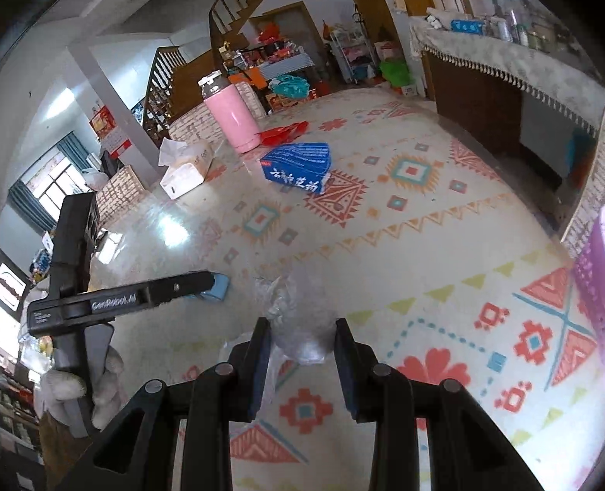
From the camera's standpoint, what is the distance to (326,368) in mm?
147

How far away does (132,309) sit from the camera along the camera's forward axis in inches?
4.87

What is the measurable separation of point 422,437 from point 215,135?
1.053 m

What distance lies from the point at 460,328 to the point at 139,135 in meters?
3.295

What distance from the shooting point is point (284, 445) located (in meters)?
0.117

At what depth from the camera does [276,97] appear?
7.122ft

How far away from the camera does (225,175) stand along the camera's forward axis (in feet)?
1.385

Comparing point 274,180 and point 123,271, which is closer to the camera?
point 274,180

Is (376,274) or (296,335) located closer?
(296,335)

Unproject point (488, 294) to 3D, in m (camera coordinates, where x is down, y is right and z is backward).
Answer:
(0.032, 0.135, -0.131)

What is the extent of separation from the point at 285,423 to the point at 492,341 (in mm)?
152

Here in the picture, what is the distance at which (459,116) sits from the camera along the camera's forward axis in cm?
106.2

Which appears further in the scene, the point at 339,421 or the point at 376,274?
the point at 376,274

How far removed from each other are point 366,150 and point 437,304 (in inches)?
9.07

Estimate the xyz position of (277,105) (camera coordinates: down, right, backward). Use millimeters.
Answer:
(-1516, -265, -2231)

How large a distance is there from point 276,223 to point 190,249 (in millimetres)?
135

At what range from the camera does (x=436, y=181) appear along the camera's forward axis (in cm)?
21.8

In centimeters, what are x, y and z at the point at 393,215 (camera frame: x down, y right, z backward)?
(-2.9, 8.5, -21.0)

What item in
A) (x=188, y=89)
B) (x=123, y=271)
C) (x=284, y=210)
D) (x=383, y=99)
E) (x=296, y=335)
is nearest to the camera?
(x=296, y=335)

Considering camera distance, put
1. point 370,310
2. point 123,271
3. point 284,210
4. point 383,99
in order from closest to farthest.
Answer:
point 370,310 → point 284,210 → point 123,271 → point 383,99

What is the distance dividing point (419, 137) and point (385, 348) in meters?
0.282

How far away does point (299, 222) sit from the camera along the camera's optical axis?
0.825 feet

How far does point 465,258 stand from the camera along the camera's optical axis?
0.511 ft
